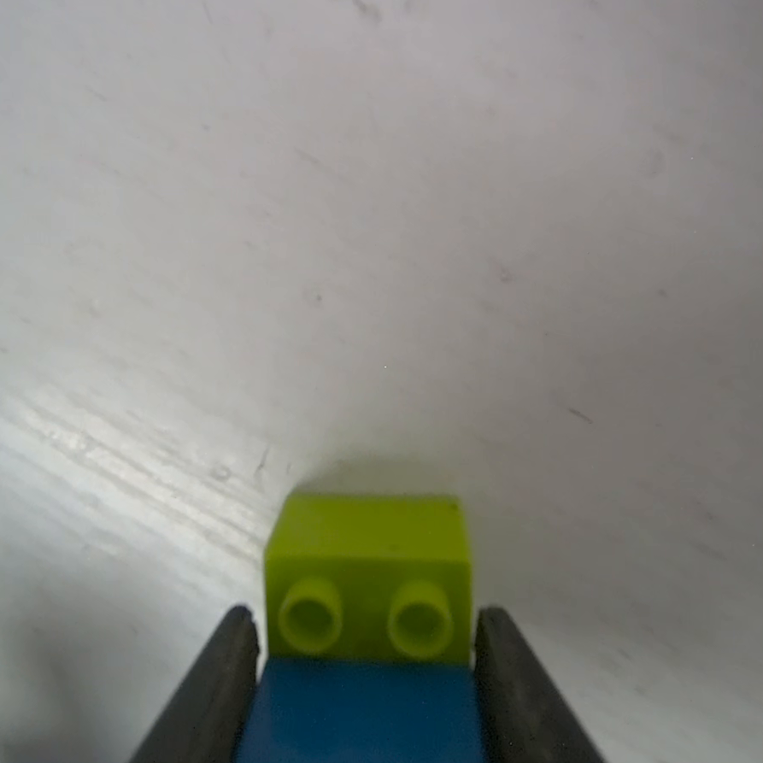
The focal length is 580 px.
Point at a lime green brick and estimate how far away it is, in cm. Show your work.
Location: (366, 568)
Endpoints: (264, 574), (472, 581)
Size in the image = sqrt((472 - 264)^2 + (581 - 574)^2) = 208 px
True size: about 3.1 cm
Distance from the camera = focal length * true size / size in the image = 580 * 3.1 / 208 = 8.6 cm
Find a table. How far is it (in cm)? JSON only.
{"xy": [63, 161], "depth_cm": 9.8}
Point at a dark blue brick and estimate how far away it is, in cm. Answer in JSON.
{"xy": [359, 737], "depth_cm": 7.4}
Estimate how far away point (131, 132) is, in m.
0.10
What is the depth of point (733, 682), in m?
0.11
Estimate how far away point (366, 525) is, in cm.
9.5
